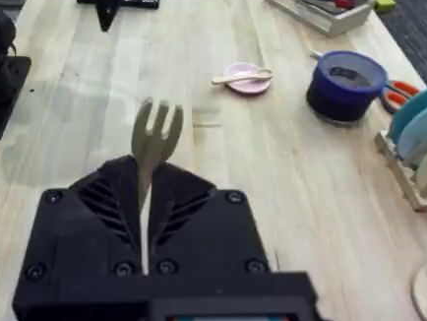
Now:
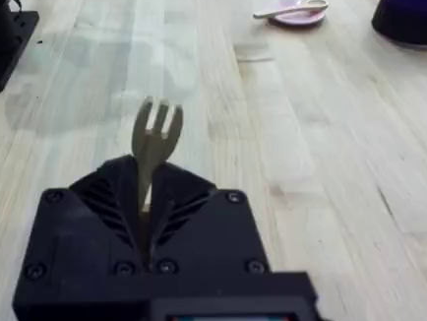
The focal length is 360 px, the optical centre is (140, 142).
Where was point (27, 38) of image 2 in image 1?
[20, 86]
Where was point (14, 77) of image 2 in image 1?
[9, 126]
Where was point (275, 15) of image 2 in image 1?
[229, 82]
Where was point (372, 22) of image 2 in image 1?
[306, 94]
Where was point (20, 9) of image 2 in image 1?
[14, 55]
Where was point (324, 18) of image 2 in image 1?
[268, 87]
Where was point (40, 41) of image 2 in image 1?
[32, 90]
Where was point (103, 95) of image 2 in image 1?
[82, 151]
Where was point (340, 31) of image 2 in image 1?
[280, 100]
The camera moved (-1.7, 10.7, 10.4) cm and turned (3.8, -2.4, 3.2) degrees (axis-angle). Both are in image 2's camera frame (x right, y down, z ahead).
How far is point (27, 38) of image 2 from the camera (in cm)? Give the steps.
Match in image 1: (20, 86)
Lens distortion: small
Without the rotation = (20, 86) rotated by (-3.8, 2.4, -3.2) degrees = (35, 117)
Parallax in y = 117 − 38 = 79 px
Pixels from centre = 117 − 142 = -25 px
Depth = (focal length × move down − pixels from centre × move ahead) ÷ parallax = (360 × 10.7 − (-25) × 10.4) ÷ 79 = (3852 − (-260)) ÷ 79 = 4112 ÷ 79 = 52.1 cm
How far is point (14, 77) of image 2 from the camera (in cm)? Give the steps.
Match in image 1: (9, 126)
Lens distortion: small
Without the rotation = (9, 126) rotated by (-3.8, 2.4, -3.2) degrees = (26, 157)
Parallax in y = 157 − 77 = 80 px
Pixels from centre = 157 − 142 = 15 px
Depth = (focal length × move down − pixels from centre × move ahead) ÷ parallax = (360 × 10.7 − 15 × 10.4) ÷ 80 = (3852 − 156) ÷ 80 = 3696 ÷ 80 = 46.2 cm
